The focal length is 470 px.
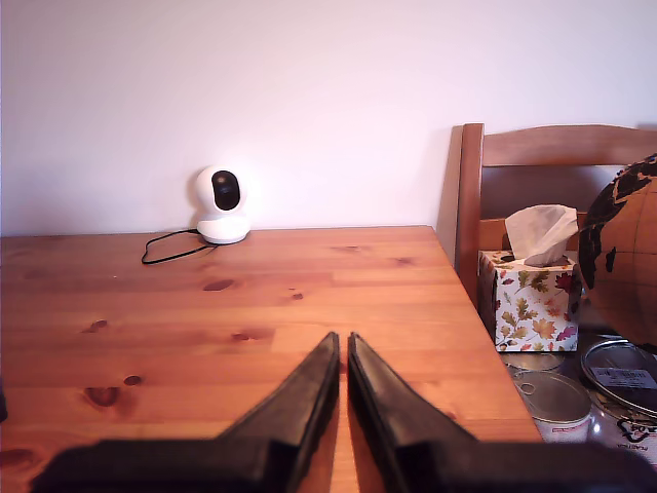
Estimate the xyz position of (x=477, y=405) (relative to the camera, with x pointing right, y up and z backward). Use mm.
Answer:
(122, -135, -399)

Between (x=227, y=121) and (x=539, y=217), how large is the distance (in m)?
0.50

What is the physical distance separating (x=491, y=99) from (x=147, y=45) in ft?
1.75

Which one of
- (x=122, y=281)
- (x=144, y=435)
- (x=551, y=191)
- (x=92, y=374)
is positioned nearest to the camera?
(x=144, y=435)

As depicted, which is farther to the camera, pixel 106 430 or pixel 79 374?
pixel 79 374

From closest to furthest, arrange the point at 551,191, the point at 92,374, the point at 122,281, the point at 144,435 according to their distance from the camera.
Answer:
the point at 144,435 < the point at 92,374 < the point at 122,281 < the point at 551,191

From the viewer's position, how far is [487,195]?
77.4 centimetres

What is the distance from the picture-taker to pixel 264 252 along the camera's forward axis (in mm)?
747

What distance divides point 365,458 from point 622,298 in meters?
0.52

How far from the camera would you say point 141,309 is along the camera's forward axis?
0.56 meters

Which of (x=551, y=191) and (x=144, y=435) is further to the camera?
(x=551, y=191)

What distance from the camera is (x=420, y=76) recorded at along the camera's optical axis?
0.73 metres

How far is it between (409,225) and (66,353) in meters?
0.56

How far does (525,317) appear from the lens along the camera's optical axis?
2.147 ft

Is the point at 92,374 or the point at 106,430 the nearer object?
the point at 106,430

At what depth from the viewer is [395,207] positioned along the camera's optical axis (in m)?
0.81

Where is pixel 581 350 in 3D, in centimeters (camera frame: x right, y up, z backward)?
(35.0, -14.8, -66.7)

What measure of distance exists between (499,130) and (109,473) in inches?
31.35

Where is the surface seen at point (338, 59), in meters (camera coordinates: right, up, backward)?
(0.006, 0.288, -0.718)

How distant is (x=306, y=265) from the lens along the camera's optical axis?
2.266 ft

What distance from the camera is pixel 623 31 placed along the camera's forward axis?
2.347 feet

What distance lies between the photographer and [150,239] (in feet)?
2.62

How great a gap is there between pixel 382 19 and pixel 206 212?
0.41 m
